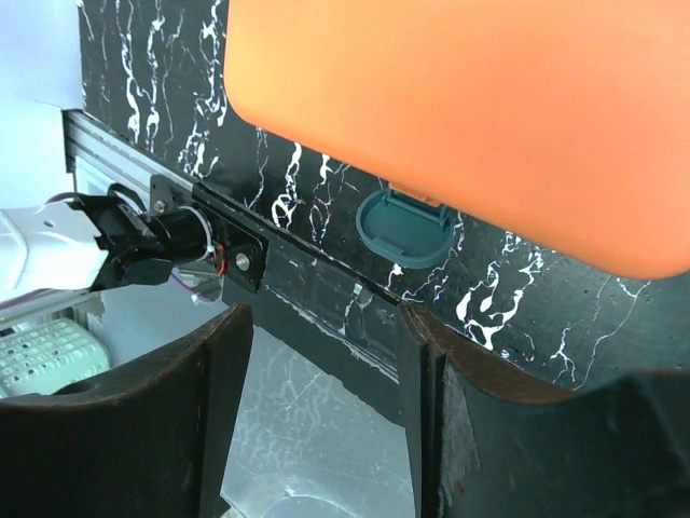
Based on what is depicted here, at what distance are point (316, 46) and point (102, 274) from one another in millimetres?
311

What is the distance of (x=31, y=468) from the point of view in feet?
0.149

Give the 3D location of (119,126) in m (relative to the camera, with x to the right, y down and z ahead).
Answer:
(-0.295, -0.177, 0.546)

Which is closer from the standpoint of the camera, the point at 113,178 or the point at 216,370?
the point at 216,370

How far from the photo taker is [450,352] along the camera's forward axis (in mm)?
96

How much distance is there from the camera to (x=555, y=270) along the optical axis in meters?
0.291

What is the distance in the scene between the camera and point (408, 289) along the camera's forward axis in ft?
1.198

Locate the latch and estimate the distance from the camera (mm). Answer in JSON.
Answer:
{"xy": [404, 225], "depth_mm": 203}

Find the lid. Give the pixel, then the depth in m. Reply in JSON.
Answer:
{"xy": [453, 108], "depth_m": 0.147}

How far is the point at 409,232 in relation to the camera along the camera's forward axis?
20.2cm

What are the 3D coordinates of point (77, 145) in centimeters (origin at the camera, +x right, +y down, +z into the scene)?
(-40.0, -17.5, 62.5)

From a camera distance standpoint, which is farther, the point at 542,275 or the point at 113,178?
the point at 113,178

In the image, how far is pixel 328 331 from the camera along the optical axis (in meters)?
0.431

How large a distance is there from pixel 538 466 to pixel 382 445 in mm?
419

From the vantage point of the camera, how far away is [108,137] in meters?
0.572

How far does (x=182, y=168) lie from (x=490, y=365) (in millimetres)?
481

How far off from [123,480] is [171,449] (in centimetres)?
1.4

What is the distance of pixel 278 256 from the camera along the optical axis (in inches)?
17.64

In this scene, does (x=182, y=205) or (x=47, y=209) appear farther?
(x=182, y=205)
